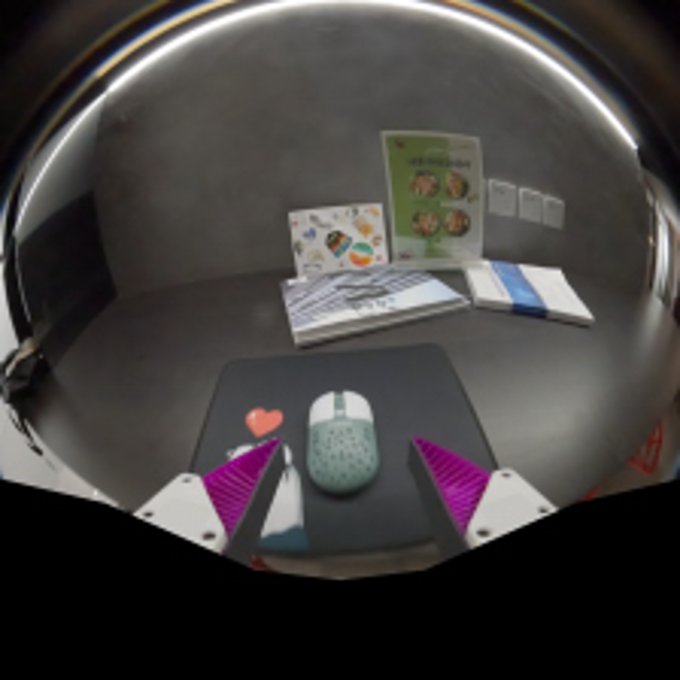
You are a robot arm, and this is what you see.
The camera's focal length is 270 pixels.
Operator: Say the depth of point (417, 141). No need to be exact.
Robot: Roughly 16 inches.
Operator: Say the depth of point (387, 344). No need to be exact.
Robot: Roughly 14 inches.
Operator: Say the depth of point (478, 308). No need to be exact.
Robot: Roughly 17 inches.
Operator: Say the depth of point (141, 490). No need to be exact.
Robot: Roughly 7 inches.
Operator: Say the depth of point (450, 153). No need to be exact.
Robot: Roughly 16 inches.
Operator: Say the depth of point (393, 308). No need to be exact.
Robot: Roughly 16 inches.
